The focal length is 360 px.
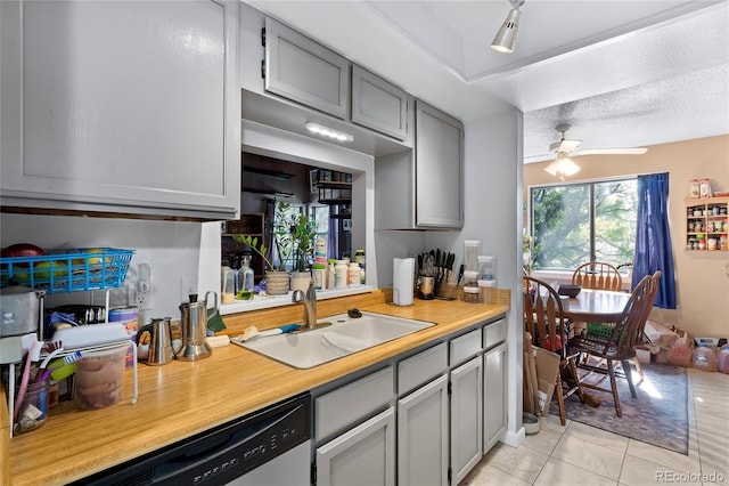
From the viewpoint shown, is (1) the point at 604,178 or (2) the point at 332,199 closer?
(2) the point at 332,199

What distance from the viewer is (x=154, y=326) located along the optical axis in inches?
47.4

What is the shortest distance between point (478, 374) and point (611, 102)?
2.39 metres

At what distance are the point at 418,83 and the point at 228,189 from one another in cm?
122

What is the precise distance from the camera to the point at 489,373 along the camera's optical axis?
6.91 ft

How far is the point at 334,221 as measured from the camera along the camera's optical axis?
104 inches

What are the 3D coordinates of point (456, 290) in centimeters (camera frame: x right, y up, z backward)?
(64, -33, -253)

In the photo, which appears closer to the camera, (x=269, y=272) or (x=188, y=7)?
(x=188, y=7)

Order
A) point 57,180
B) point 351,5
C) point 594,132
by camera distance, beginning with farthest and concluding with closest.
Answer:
point 594,132, point 351,5, point 57,180

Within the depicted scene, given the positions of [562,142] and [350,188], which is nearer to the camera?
[350,188]

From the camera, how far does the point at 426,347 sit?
1646mm

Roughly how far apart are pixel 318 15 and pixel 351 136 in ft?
1.96

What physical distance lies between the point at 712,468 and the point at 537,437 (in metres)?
0.92

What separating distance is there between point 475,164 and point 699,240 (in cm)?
313

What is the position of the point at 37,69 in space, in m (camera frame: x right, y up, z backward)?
(-0.77, 0.41, -0.85)

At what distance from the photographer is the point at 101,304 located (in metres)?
1.22

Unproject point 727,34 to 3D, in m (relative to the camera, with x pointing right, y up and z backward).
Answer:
(1.47, 0.84, -1.47)

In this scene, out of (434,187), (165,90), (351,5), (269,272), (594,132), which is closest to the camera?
(165,90)

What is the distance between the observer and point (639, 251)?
13.8ft

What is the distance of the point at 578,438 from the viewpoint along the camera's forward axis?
2400mm

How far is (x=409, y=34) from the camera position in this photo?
153cm

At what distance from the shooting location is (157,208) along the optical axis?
1.07 m

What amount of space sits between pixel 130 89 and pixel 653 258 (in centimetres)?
502
